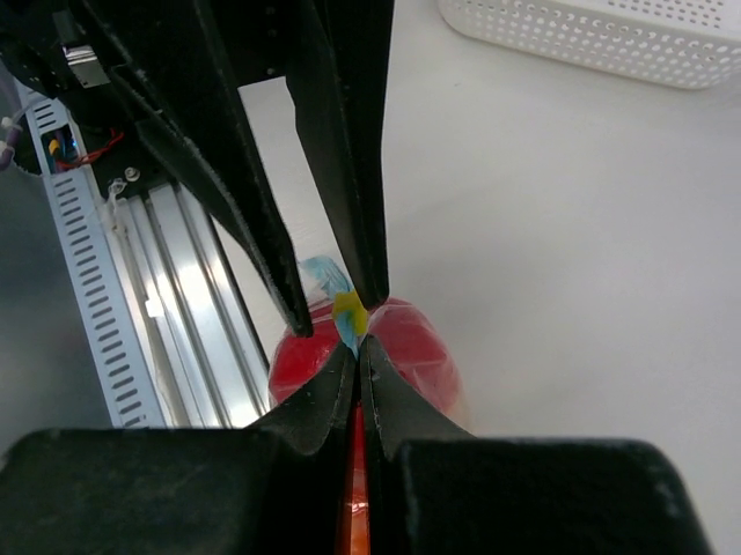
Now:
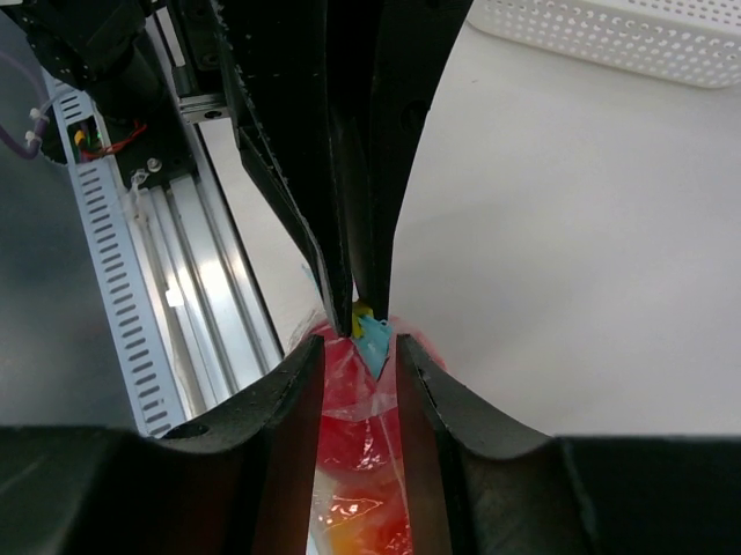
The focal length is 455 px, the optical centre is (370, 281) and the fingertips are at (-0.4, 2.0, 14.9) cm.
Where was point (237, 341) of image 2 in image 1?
[221, 353]
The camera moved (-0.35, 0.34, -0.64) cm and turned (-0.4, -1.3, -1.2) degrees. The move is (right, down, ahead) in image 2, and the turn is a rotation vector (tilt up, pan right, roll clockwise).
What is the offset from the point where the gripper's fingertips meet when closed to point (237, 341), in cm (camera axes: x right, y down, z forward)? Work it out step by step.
Match in image 1: (221, 353)
Lens distortion: small
Corrected for the turn = (221, 353) rotated by (0.4, 1.3, 1.2) degrees = (231, 346)
Shift in x = 231 - 237 = -6 px, too small to triangulate
Depth ≈ 38.4 cm
Right of the camera = (x - centre x) · depth / focal length = (237 - 370) · 38.4 / 455 = -11.2 cm
Down from the camera = (y - centre y) · depth / focal length = (341 - 281) · 38.4 / 455 = 5.1 cm
From the fingertips = (right, down, depth) - fingertips = (-11.2, 5.1, 38.4) - (-0.4, 2.0, 14.9) = (-10.8, 3.1, 23.5) cm
Is that point where the fingertips would close? no
